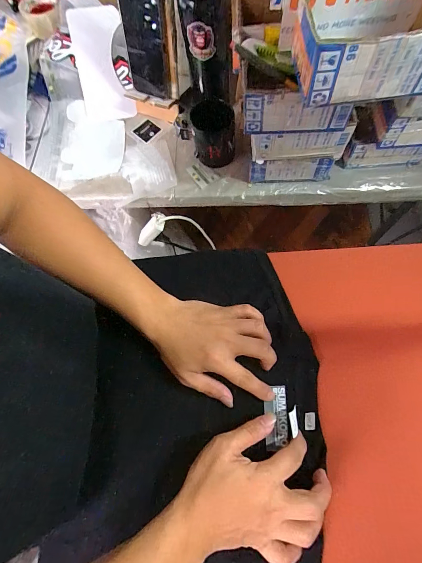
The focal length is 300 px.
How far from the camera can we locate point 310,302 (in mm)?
385

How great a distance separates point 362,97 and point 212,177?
326mm

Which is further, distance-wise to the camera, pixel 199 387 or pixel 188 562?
pixel 199 387

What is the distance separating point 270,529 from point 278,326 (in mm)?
203

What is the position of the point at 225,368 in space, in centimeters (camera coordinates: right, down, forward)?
(1.7, 9.6, 33.4)

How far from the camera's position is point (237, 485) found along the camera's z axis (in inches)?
11.04

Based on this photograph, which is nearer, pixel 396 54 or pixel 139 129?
pixel 396 54

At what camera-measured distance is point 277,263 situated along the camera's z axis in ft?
1.344

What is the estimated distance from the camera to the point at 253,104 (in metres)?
0.382

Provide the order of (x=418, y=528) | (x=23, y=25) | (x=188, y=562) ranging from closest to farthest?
(x=188, y=562), (x=418, y=528), (x=23, y=25)

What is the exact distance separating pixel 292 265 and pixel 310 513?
0.270 meters

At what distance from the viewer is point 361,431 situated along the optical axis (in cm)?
34.9

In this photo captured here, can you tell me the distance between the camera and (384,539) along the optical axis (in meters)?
0.317

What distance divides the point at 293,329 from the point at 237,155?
0.392 meters

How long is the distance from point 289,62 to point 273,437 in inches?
19.13

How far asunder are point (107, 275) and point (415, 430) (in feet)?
1.318

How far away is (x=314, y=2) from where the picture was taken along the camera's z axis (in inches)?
12.13

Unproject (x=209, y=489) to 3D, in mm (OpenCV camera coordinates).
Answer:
(-1, 191, 282)

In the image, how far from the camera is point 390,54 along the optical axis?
28.0 cm

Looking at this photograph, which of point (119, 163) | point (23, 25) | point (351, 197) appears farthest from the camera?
point (23, 25)

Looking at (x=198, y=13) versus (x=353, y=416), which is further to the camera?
(x=198, y=13)

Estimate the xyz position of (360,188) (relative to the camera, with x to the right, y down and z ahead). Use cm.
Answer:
(30.1, -18.6, 57.5)

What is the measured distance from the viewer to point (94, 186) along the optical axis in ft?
2.076
